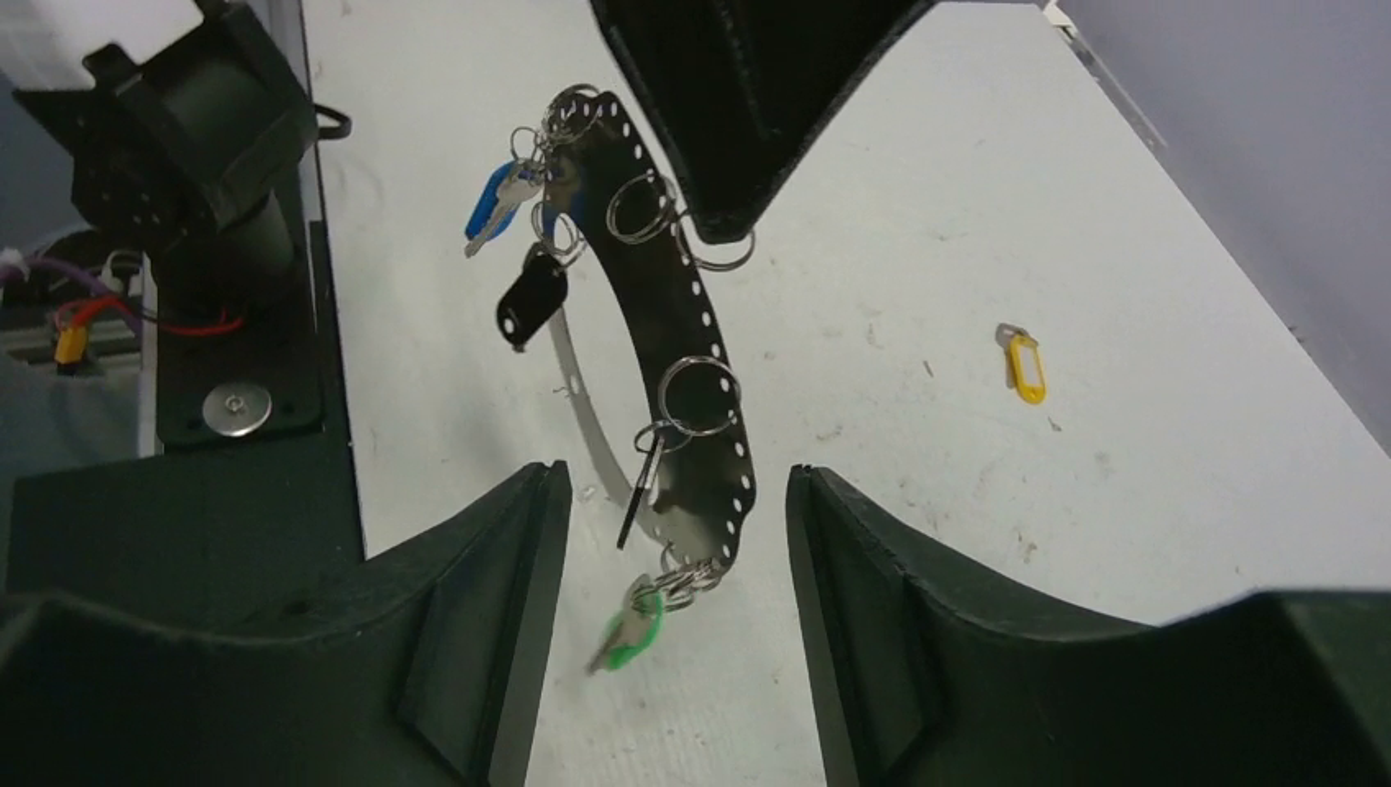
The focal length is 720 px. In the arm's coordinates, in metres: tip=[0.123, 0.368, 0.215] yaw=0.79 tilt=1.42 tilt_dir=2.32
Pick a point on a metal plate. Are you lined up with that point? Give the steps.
Metal plate: at (707, 487)
Spot straight below the gripper: (578, 666)
Error right in the picture ≈ 0.013 m
Error up in the picture ≈ 0.010 m
Picture right, in the arm's axes = (cos(yaw), sin(yaw)) = (cos(0.79), sin(0.79)) = (0.704, 0.710)
Picture up, in the arm's axes = (-sin(yaw), cos(yaw)) = (-0.710, 0.704)
Move = error right × picture right + error up × picture up = 0.013 × (0.704, 0.710) + 0.010 × (-0.710, 0.704) = (0.002, 0.016) m
New position = tip + move = (0.123, 0.368) + (0.002, 0.016) = (0.125, 0.384) m
Length of the move = √(0.002² + 0.016²) = 0.016 m
Lined up (within 0.02 m)? 0.016 < 0.02, so yes
